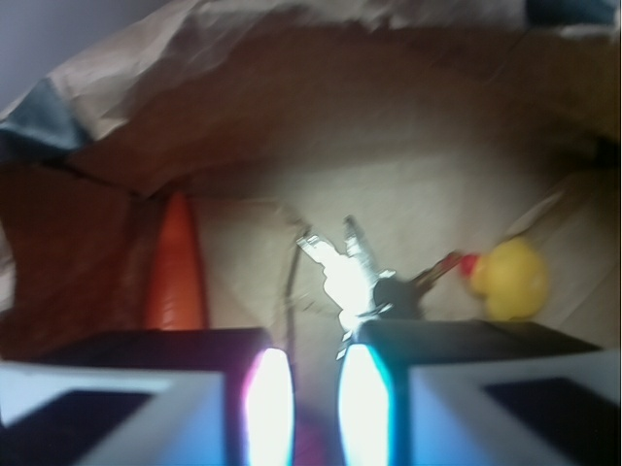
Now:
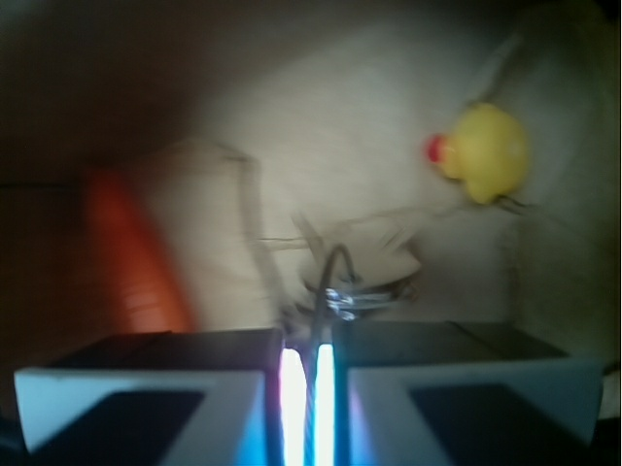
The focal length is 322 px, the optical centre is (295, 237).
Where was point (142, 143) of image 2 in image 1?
[224, 185]
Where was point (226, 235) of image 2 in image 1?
[268, 285]
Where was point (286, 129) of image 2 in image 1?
[349, 213]
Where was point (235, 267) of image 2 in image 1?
[266, 316]
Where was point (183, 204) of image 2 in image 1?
[239, 246]
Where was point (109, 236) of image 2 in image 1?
[167, 252]
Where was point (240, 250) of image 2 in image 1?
[276, 302]
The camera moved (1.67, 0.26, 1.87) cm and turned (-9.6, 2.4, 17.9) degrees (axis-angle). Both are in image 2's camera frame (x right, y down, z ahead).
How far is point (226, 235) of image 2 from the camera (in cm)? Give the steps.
Match in image 1: (268, 285)
Lens distortion: small
Corrected for the turn = (268, 285) rotated by (9.6, -2.4, -17.9) degrees = (263, 240)
Parallax in x = 263 - 226 = 37 px
Pixels from centre = 263 - 295 = -32 px
Depth = (focal length * move right - pixels from centre * move ahead) / parallax = (322 * 1.67 - (-32) * 1.87) / 37 = (537.74 - (-59.84)) / 37 = 597.58 / 37 = 16.2 cm
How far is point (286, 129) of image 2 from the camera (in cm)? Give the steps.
Match in image 1: (349, 213)
Lens distortion: small
Corrected for the turn = (349, 213) rotated by (9.6, -2.4, -17.9) degrees = (318, 145)
Parallax in x = 318 - 286 = 32 px
Pixels from centre = 318 - 295 = 23 px
Depth = (focal length * move right - pixels from centre * move ahead) / parallax = (322 * 1.67 - 23 * 1.87) / 32 = (537.74 - 43.01) / 32 = 494.73 / 32 = 15.5 cm
